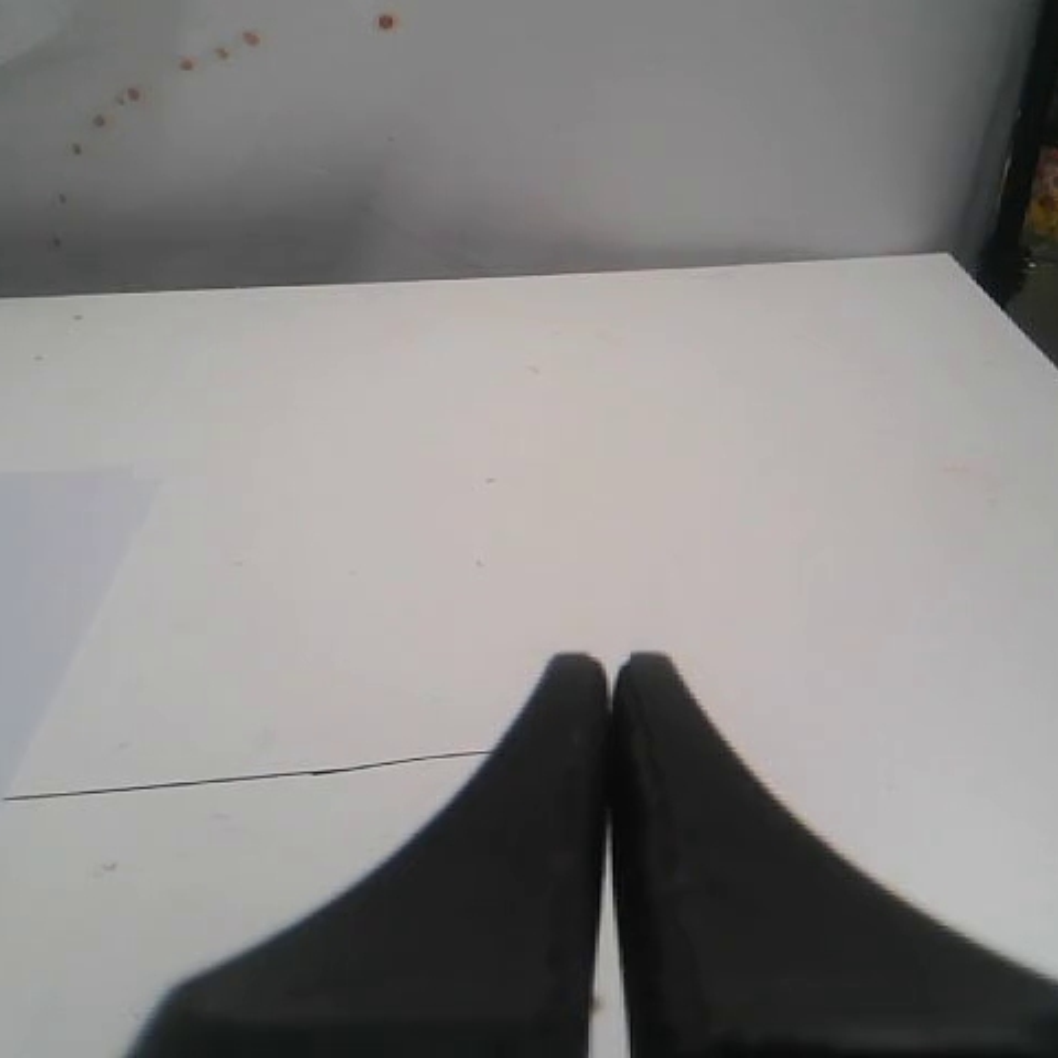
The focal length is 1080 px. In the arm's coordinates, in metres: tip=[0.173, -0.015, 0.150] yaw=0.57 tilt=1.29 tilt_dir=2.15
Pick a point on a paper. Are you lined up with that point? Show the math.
Paper: pixel (5, 563)
Spot straight below the gripper: below the picture
Error right in the picture ≈ -0.239 m
Error up in the picture ≈ 0.260 m
Picture right, in the arm's axes = (cos(yaw), sin(yaw)) = (cos(0.57), sin(0.57)) = (0.842, 0.540)
Picture up, in the arm's axes = (-sin(yaw), cos(yaw)) = (-0.540, 0.842)
Move = error right × picture right + error up × picture up = -0.239 × (0.842, 0.540) + 0.260 × (-0.540, 0.842) = (-0.342, 0.090) m
Goal = tip + move = (0.173, -0.015) + (-0.342, 0.090) = (-0.169, 0.075) m
Distance to move = √((-0.342)² + 0.090²) = 0.354 m
Lined up (within 0.02 m)? 0.354 ≥ 0.02, so no
